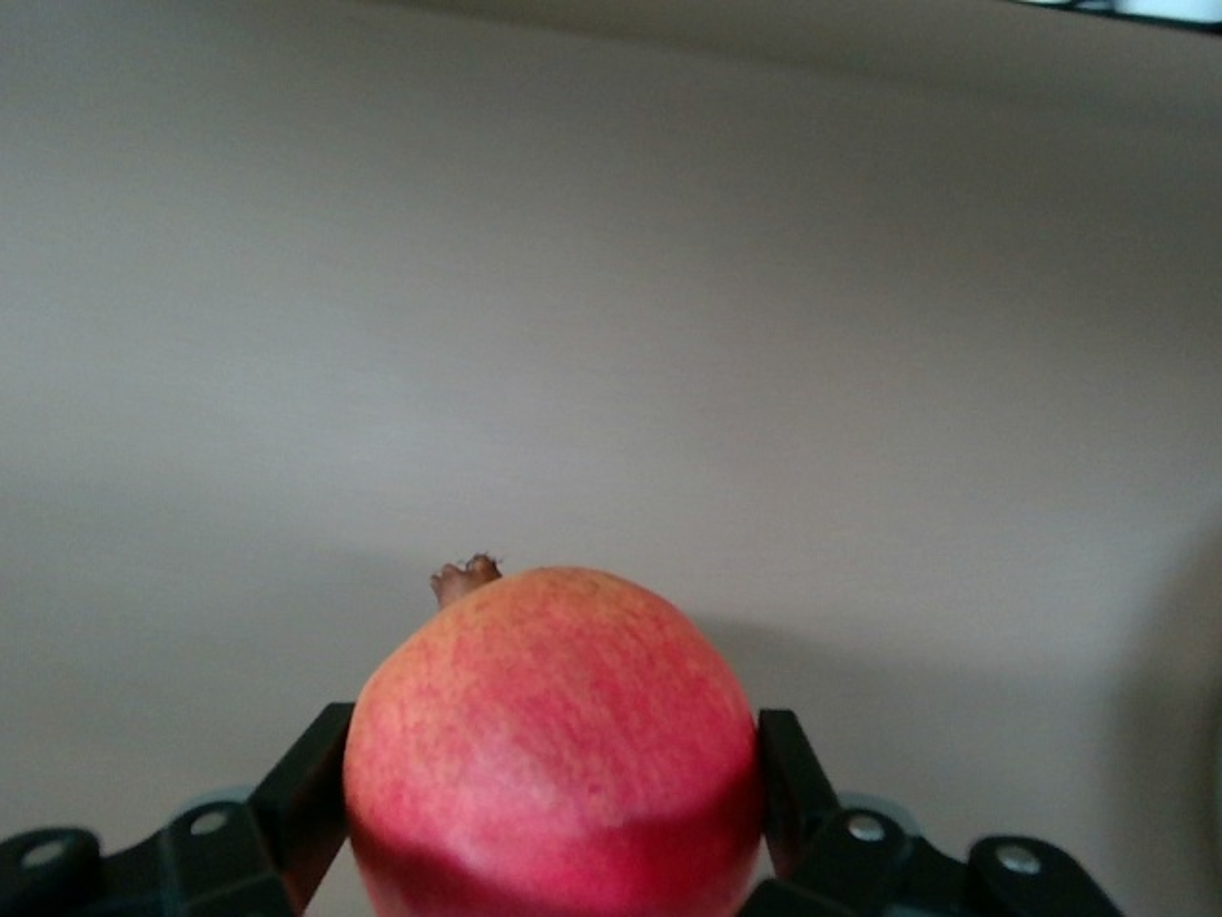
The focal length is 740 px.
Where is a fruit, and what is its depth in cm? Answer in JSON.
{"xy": [548, 755], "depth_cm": 11.3}
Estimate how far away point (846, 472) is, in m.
0.255
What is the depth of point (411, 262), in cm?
27.0
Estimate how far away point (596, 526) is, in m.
0.256
